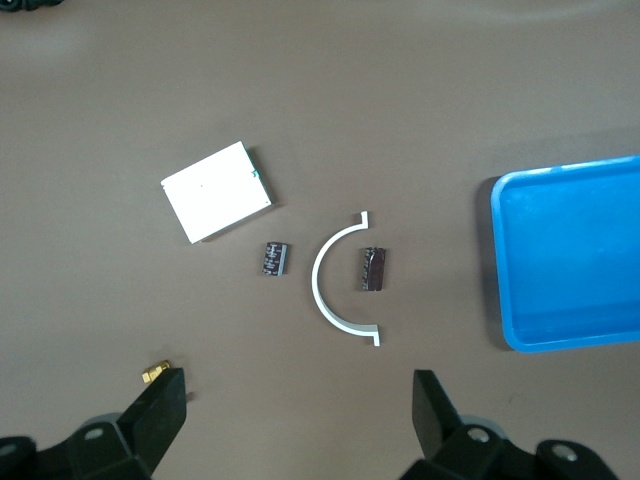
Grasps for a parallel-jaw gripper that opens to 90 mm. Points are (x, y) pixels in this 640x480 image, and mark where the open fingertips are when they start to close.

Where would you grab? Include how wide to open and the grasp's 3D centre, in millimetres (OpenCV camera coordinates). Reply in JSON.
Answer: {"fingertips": [[357, 266], [389, 269]], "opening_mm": 48, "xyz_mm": [75, 36, 582]}

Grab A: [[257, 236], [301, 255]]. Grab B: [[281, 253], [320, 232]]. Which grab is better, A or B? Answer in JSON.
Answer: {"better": "A", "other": "finger_hits_object"}

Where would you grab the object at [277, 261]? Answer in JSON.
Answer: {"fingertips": [[260, 254], [292, 260]]}

